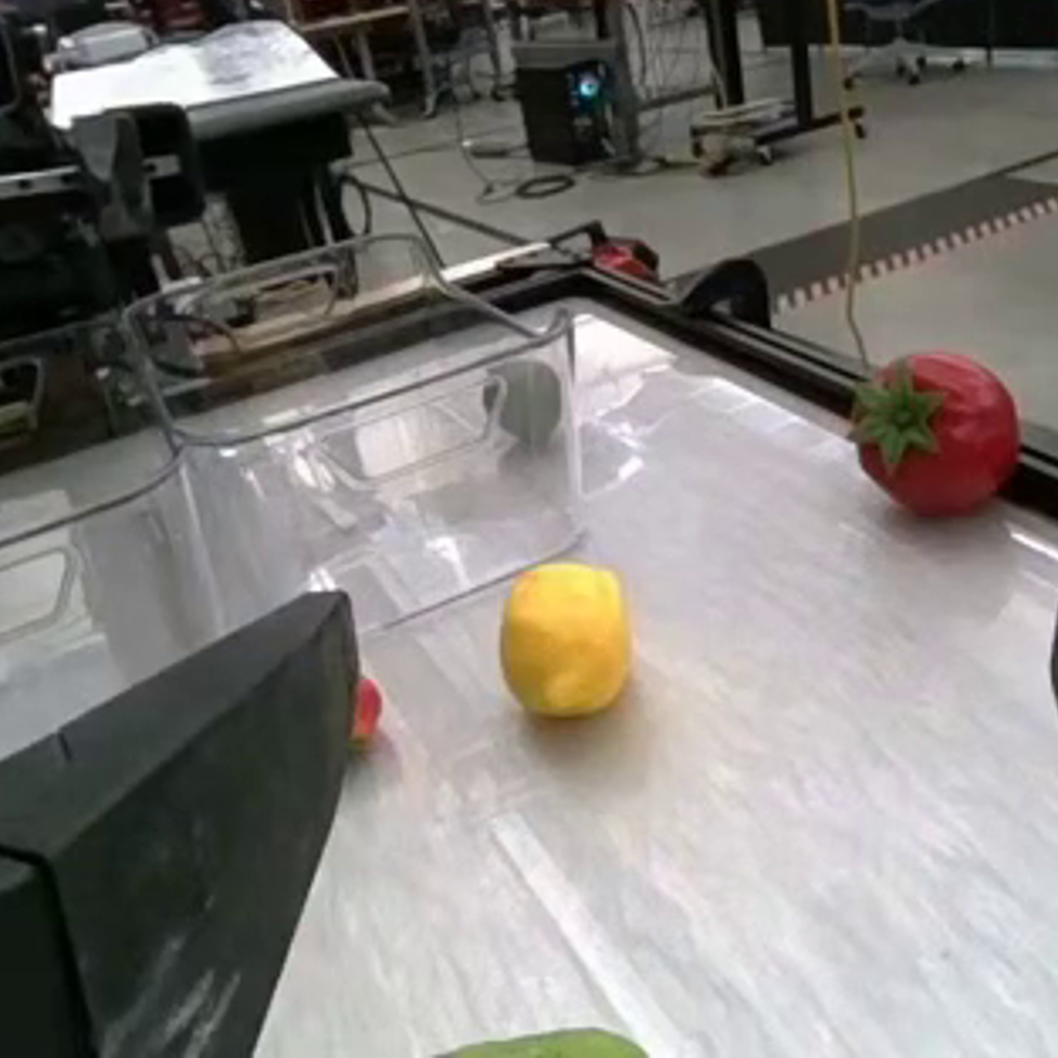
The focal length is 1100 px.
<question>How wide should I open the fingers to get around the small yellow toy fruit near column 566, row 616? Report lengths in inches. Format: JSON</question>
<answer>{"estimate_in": 1.8}</answer>
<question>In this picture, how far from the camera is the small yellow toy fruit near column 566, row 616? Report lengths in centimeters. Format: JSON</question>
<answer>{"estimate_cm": 37.8}</answer>
